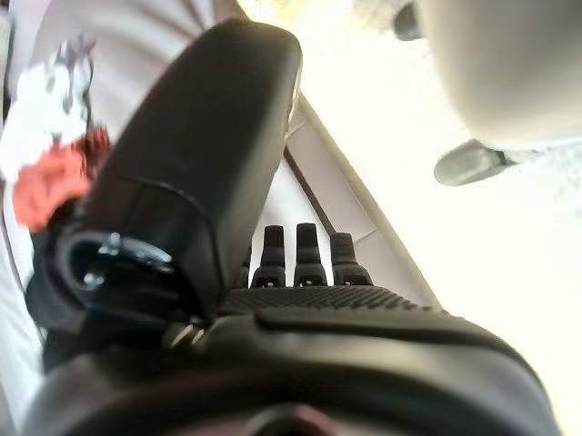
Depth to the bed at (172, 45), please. Its depth is about 0.497 meters.
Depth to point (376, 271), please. Its depth is about 0.480 meters.
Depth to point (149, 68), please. Its depth is about 0.478 meters.
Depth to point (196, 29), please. Its depth is about 0.529 meters.
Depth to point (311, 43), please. Its depth is about 0.795 meters.
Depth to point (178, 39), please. Its depth is about 0.505 meters.
